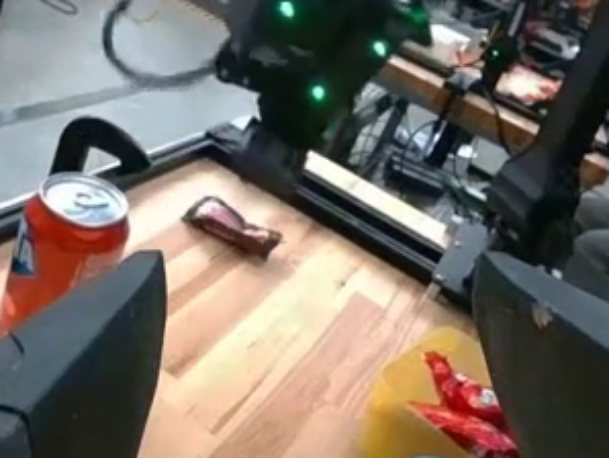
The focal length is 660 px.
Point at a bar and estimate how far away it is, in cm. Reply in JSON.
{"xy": [227, 225], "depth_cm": 65.9}
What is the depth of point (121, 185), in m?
0.670
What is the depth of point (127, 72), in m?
3.158
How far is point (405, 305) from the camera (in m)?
0.681
